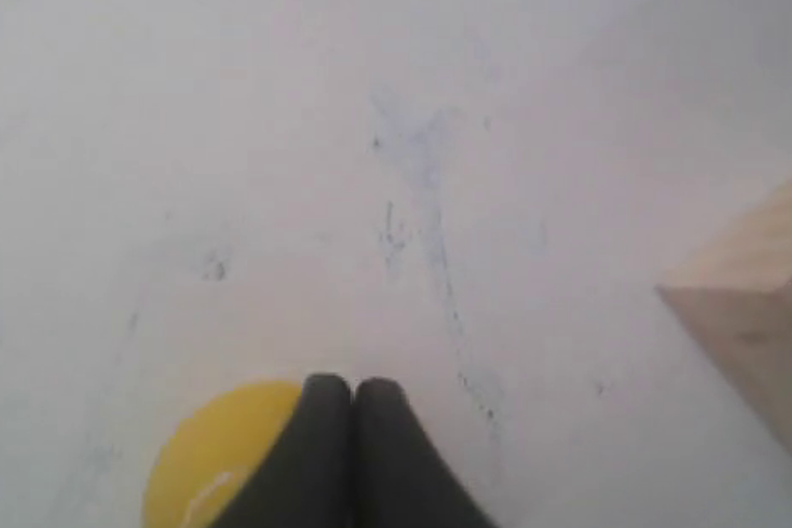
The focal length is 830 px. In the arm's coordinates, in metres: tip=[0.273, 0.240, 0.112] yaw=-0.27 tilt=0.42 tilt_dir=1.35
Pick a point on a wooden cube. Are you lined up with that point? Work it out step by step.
Wooden cube: at (789, 298)
Going straight down, the gripper lands at: (352, 366)
Gap right in the picture ≈ 0.085 m
Gap up in the picture ≈ 0.022 m
Picture right, in the arm's axes = (cos(yaw), sin(yaw)) = (cos(-0.27), sin(-0.27)) = (0.964, -0.267)
Picture up, in the arm's axes = (-sin(yaw), cos(yaw)) = (0.267, 0.964)
Move = gap right × picture right + gap up × picture up = 0.085 × (0.964, -0.267) + 0.022 × (0.267, 0.964) = (0.088, -0.001) m
New position = tip + move = (0.273, 0.240) + (0.088, -0.001) = (0.361, 0.239) m
Distance to move = √(0.088² + (-0.001)²) = 0.088 m
Lined up (within 0.02 m)? 0.088 ≥ 0.02, so no
